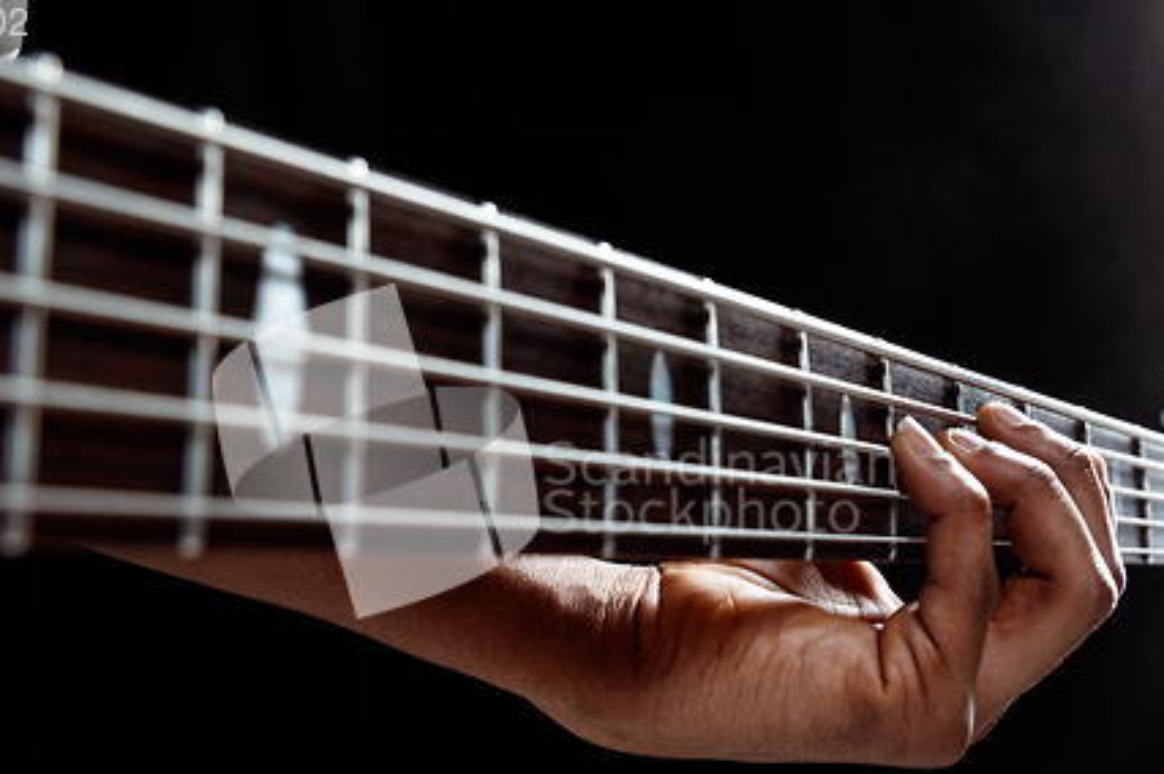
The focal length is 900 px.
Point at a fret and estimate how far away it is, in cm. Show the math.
Location: (28, 320)
Edge pixels: (12, 554), (50, 58)
Span in the image = √((50 - 12)² + (554 - 58)²) = 497 px
Actual span ≈ 5.4 cm
Depth = focal length · actual span / span in the image = 900 · 5.4 / 497 = 9.8 cm
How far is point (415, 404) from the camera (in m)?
0.125
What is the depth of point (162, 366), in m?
0.106
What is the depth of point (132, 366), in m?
0.104
